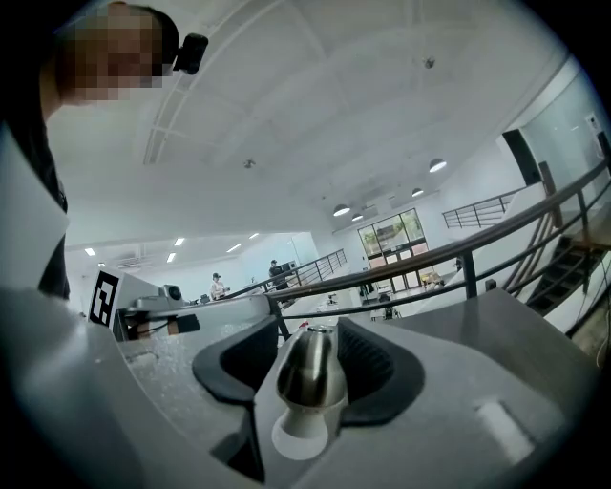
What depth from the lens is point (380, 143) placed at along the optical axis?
3332 millimetres

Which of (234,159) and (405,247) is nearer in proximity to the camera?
(234,159)

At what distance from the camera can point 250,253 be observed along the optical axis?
634.4cm

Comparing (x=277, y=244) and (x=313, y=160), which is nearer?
(x=313, y=160)

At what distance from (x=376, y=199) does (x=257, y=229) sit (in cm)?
551.3

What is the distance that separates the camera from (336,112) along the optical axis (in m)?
2.268

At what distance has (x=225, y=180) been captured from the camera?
270.0cm

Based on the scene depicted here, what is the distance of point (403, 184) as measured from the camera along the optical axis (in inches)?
223.73

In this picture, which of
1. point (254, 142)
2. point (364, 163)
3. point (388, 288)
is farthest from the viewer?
point (388, 288)

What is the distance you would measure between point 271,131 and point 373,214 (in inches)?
230.70

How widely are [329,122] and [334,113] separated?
0.796 feet

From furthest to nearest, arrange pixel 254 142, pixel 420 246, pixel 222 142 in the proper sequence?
pixel 420 246, pixel 254 142, pixel 222 142

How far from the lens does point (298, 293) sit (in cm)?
104.9

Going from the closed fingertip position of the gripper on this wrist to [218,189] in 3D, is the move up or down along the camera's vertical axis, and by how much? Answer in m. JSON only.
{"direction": "up", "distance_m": 1.152}

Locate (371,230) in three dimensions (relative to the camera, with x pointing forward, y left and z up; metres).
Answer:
(6.954, -3.358, 0.672)

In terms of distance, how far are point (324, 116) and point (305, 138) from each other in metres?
0.652

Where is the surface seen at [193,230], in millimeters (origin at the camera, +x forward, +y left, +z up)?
(2082, 1934, 225)

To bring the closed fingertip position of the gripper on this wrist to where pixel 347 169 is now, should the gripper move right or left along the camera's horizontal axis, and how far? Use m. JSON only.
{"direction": "right", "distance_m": 1.358}

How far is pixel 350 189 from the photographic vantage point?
5516mm

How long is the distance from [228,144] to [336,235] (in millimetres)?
6105

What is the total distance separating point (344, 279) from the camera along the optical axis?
2.930 ft

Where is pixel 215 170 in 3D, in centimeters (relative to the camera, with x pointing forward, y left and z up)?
(250.7, 189.6, 152.9)

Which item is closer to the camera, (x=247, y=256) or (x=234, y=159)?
(x=234, y=159)

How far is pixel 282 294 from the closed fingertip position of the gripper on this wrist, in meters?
1.100

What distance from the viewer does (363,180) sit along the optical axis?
16.520ft

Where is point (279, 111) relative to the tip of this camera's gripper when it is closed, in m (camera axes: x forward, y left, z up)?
(1.864, 0.469, 2.387)

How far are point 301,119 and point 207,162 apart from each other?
6.710 ft
